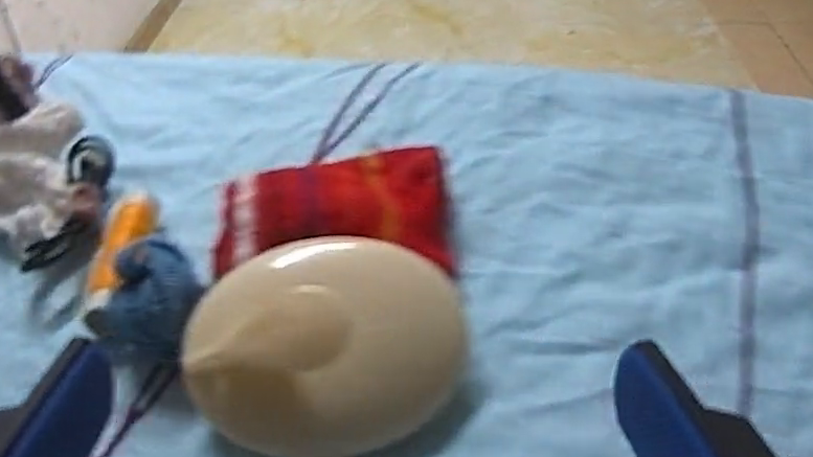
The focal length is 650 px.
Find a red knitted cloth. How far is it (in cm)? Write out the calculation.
Position in the image: (389, 196)
Endpoints: (221, 212), (448, 211)
Size in pixels = √((448 - 221)² + (212 - 211)²) = 227 px
Real size ≈ 7.2 cm
Depth = focal length × real size / size in pixels = 650 × 7.2 / 227 = 20.6 cm
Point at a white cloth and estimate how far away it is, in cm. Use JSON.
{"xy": [5, 173], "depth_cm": 24.4}
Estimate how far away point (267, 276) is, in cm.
16.9
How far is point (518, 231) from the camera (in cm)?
21.2
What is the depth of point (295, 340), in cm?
14.9
